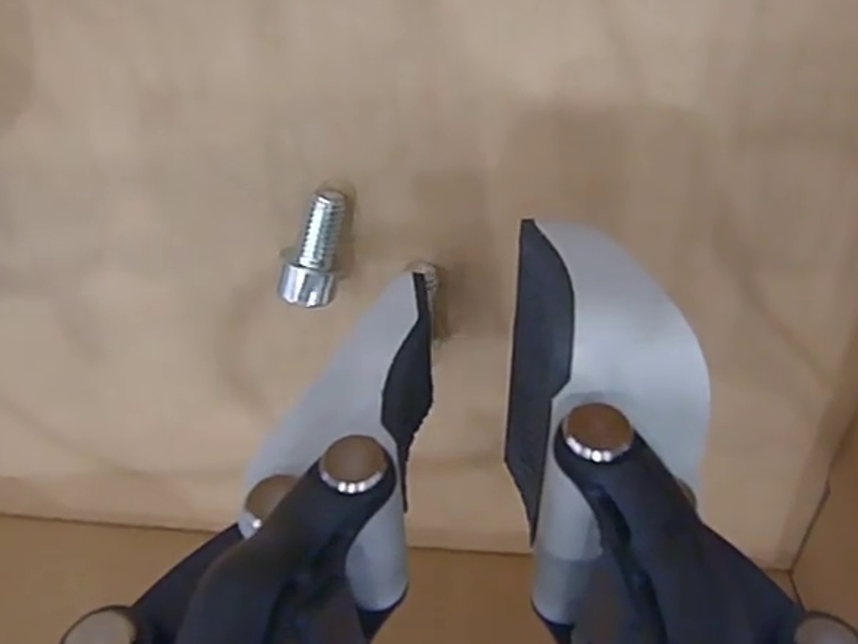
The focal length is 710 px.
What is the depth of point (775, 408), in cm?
16.4
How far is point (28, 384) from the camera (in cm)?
17.7
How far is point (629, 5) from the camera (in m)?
0.122
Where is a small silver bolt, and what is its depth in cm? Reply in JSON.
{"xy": [311, 267], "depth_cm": 14.1}
